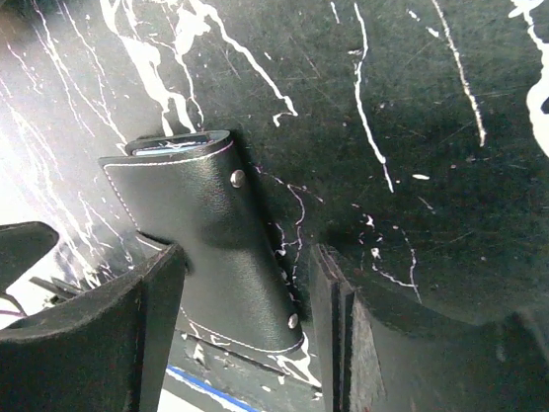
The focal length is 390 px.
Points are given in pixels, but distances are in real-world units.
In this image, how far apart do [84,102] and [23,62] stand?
0.162ft

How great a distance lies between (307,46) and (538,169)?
0.068 meters

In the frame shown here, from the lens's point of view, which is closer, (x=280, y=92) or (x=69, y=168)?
(x=280, y=92)

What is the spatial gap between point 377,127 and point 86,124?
0.159 m

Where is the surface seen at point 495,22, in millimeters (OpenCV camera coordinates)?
(48, -40, 84)

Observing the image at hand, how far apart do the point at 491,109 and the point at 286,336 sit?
0.127 m

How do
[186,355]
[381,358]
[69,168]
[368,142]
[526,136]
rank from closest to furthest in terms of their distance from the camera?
1. [381,358]
2. [526,136]
3. [368,142]
4. [69,168]
5. [186,355]

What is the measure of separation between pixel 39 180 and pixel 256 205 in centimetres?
21.2

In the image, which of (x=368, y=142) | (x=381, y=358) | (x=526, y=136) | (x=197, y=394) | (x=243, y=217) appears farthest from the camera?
(x=197, y=394)

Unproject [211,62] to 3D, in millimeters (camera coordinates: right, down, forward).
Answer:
(-22, -49, 133)

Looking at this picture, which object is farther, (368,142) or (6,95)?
(6,95)

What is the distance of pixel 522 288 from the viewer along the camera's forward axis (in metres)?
0.114

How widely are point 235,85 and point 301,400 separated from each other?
0.656ft

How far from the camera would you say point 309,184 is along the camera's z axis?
13.9 centimetres

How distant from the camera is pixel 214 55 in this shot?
0.431 feet

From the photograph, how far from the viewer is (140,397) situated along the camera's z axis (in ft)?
0.302

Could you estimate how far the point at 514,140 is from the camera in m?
0.094

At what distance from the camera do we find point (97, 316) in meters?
0.077

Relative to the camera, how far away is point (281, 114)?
0.423 ft

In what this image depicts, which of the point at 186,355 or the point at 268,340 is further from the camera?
the point at 186,355

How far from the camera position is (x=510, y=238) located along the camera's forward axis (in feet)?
0.354

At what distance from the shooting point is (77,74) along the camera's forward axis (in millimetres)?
183

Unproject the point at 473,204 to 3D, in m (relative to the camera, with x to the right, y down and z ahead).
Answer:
(0.056, -0.001, 0.109)
